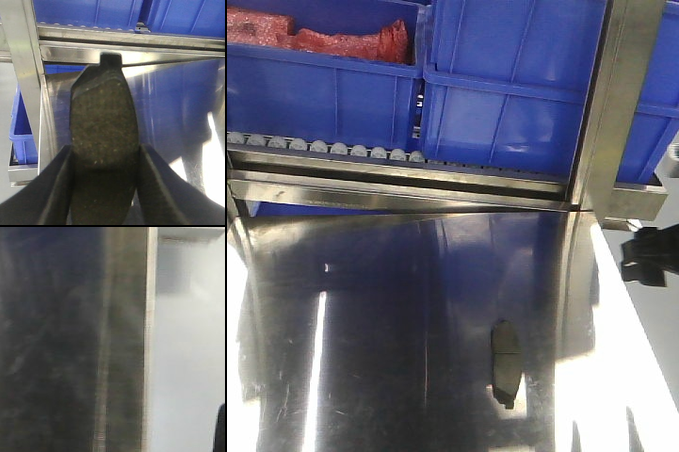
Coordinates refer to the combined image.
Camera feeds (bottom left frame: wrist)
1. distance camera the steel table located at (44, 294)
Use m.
approx. 0.290 m
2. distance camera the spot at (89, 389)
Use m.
approx. 0.282 m
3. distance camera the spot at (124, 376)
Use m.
approx. 0.283 m
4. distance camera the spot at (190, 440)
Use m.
approx. 1.007 m
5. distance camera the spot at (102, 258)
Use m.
approx. 0.293 m
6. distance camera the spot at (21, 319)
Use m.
approx. 0.288 m
